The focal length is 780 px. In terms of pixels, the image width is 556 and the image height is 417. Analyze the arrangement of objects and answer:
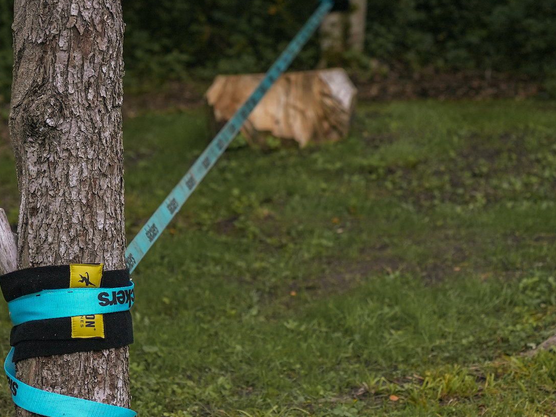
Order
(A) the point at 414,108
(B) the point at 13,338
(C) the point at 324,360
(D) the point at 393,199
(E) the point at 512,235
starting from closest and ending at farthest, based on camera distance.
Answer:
(B) the point at 13,338
(C) the point at 324,360
(E) the point at 512,235
(D) the point at 393,199
(A) the point at 414,108

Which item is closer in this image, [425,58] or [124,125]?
[124,125]

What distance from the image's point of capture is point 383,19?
1211 centimetres

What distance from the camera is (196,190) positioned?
657 cm

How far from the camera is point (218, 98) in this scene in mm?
7620

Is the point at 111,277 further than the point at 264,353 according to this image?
No

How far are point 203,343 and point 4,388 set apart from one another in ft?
3.41

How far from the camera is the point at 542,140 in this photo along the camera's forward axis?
23.6 feet

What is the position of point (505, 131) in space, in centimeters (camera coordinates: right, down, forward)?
(216, -73, 757)

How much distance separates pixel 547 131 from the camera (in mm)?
7375

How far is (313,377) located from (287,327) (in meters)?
0.52

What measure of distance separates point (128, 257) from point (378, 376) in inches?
63.3

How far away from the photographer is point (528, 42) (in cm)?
1073

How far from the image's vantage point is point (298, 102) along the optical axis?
7684mm

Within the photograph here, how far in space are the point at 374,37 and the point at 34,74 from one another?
382 inches

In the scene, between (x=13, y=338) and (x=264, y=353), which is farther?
(x=264, y=353)

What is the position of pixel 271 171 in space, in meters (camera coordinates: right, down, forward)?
(-0.06, -0.33, 7.03)

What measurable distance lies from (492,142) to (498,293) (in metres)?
3.12

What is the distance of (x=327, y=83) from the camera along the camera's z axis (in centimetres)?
766

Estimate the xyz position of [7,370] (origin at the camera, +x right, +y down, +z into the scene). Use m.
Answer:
(-0.86, 0.52, 2.46)

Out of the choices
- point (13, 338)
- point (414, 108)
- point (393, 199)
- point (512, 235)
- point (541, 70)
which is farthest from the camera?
point (541, 70)

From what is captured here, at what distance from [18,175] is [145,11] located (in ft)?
36.4

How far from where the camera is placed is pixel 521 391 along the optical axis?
3.52 m
